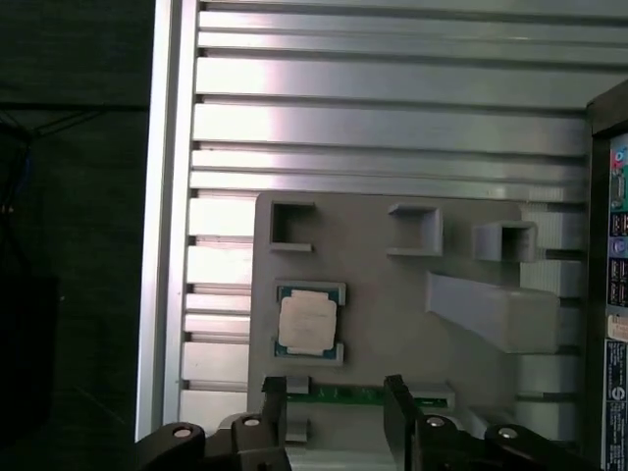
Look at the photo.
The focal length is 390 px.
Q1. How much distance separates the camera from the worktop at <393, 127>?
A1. 32.8 centimeters.

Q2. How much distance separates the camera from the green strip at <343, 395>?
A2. 29.8 centimeters.

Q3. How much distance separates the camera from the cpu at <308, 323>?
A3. 30.2 centimeters.

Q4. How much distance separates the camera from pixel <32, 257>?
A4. 117.4 centimeters.

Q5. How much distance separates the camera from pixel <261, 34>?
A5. 33.0 centimeters.

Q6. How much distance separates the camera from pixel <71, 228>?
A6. 117.9 centimeters.

